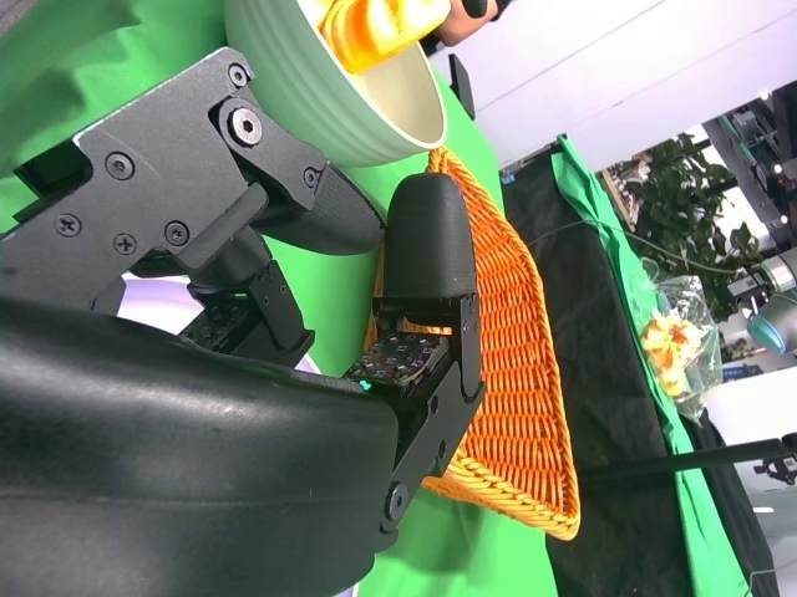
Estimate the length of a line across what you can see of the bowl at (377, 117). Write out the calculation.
Real span ≈ 17.7 cm
Edge pixels: (228, 39), (445, 133)
Apparent span = √((445 - 228)² + (133 - 39)²) = 236 px
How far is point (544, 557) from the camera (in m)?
0.47
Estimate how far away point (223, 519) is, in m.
0.07
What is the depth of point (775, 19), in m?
2.23
